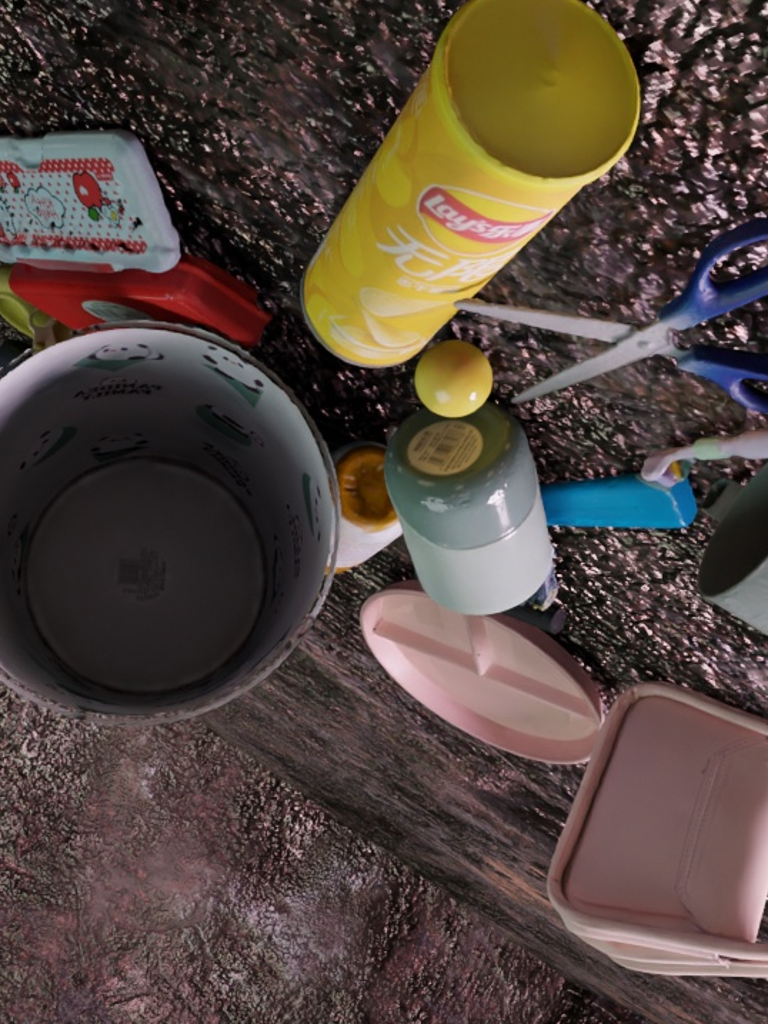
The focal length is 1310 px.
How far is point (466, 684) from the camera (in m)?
1.088
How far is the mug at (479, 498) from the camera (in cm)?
75.4
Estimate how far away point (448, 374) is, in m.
0.662
